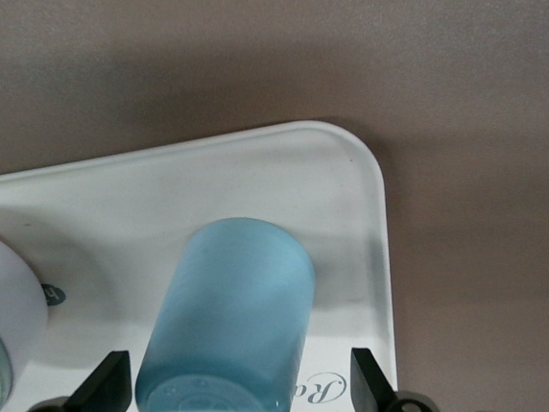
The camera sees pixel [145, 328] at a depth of 0.22 m.
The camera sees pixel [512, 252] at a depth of 0.19 m.
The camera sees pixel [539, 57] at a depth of 0.15 m.
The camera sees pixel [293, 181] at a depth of 0.18 m.
